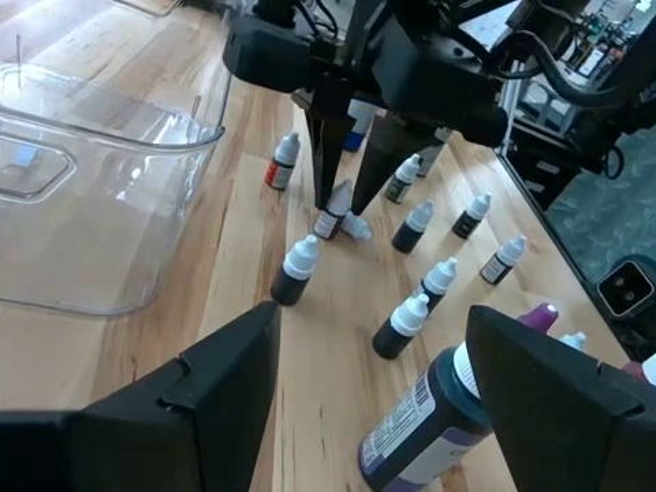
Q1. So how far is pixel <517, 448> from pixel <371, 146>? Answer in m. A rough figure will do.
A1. 0.26 metres

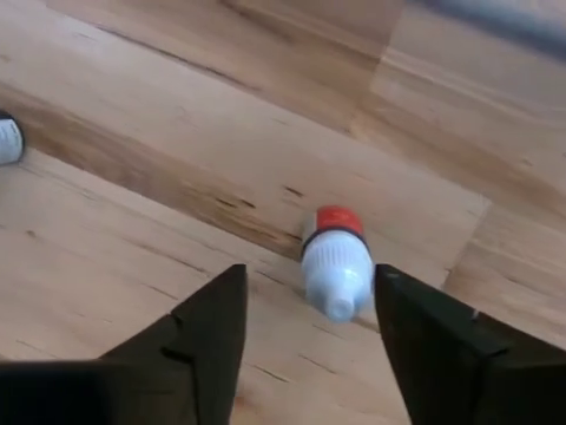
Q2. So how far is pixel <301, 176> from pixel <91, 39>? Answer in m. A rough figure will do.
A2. 0.08 metres

